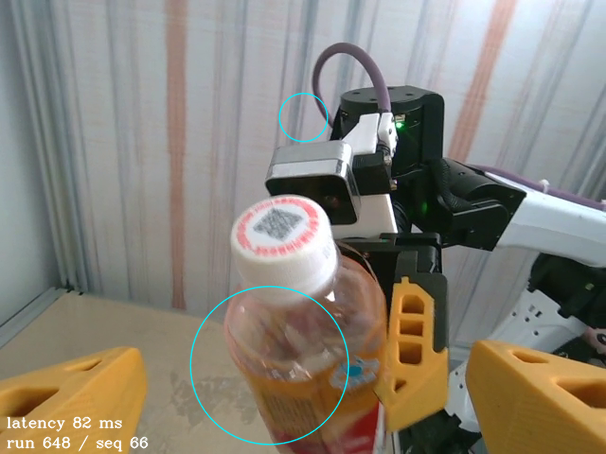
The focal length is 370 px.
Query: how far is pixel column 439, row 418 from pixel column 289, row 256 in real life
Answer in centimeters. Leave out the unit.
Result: 49.1
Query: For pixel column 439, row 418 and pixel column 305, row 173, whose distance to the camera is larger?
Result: pixel column 439, row 418
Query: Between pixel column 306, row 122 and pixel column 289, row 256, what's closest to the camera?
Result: pixel column 289, row 256
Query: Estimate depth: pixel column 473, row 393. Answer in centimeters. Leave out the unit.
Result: 9.1
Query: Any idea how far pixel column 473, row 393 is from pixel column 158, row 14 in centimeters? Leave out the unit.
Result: 72.1
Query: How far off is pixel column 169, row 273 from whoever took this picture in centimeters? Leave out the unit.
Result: 84.3
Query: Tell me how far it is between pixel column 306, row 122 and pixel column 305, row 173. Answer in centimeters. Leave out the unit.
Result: 52.1
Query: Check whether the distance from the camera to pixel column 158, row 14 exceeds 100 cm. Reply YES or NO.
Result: NO
